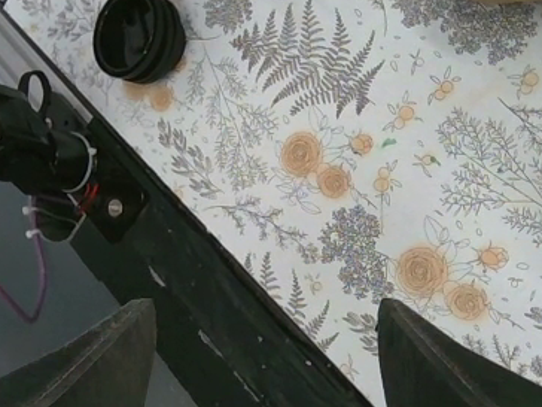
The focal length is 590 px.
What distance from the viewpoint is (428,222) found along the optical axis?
46.2cm

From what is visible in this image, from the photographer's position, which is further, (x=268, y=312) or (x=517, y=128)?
(x=268, y=312)

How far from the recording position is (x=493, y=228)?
1.434 ft

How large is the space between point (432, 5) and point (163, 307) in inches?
14.66

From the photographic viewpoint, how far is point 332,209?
1.650ft

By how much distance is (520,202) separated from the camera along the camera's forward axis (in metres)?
0.430

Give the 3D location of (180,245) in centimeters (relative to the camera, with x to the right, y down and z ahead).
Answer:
(-9.0, 4.2, 58.3)

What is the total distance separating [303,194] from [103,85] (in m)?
0.279

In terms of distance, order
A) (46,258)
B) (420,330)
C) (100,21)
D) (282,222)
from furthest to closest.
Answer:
(46,258)
(100,21)
(282,222)
(420,330)

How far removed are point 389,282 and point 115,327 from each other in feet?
1.246

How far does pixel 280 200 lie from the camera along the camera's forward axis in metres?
0.529

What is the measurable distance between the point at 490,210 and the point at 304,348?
19.4 cm

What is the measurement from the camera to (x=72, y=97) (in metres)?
0.677

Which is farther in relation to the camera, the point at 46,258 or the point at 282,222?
the point at 46,258

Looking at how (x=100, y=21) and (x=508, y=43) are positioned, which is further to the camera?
(x=100, y=21)

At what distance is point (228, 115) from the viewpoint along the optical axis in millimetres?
566

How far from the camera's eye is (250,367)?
53.1 cm

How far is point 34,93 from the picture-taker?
70.3 cm

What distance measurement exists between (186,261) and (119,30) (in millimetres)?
245

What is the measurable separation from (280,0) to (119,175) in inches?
9.50

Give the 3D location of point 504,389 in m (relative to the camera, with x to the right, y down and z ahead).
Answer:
(0.035, 0.028, 0.085)

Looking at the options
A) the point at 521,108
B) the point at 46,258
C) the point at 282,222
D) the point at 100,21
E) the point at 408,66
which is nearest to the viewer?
the point at 521,108

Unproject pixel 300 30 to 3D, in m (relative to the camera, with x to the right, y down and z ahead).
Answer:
(0.026, -0.155, 0.535)
